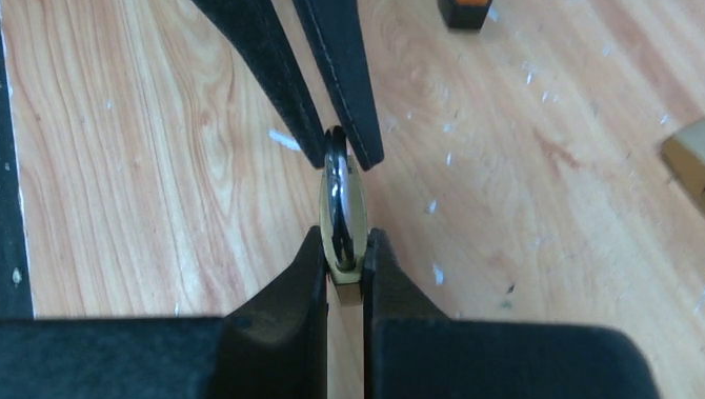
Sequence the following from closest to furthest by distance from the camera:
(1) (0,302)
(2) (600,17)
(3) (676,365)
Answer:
(3) (676,365) → (1) (0,302) → (2) (600,17)

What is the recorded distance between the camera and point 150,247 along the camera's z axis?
0.169 metres

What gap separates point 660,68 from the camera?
0.632ft

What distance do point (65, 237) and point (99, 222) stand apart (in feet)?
0.041

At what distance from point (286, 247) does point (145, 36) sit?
0.118m

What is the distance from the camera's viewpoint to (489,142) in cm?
18.1

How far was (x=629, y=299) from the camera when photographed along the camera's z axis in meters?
0.159

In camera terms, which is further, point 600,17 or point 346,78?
point 600,17

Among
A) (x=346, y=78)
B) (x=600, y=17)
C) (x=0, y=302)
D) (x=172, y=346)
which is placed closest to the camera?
(x=172, y=346)

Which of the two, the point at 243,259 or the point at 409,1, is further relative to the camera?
the point at 409,1

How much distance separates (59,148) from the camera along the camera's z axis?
0.183 metres

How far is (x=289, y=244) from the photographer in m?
0.168

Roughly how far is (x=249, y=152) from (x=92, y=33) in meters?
0.096

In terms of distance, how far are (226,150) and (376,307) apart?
0.120 metres

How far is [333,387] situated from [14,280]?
0.152 metres

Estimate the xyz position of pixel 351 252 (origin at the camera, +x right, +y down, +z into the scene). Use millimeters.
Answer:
(0, 12, 104)

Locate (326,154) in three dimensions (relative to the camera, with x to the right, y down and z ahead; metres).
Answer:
(-0.006, -0.010, 0.101)

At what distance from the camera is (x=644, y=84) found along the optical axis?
190mm

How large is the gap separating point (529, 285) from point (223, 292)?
0.359 ft

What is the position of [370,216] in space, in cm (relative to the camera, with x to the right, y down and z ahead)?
(0.7, 0.6, 17.2)

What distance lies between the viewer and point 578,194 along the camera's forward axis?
0.173 metres

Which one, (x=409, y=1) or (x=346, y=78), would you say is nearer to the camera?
(x=346, y=78)

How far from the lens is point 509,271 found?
0.537 feet
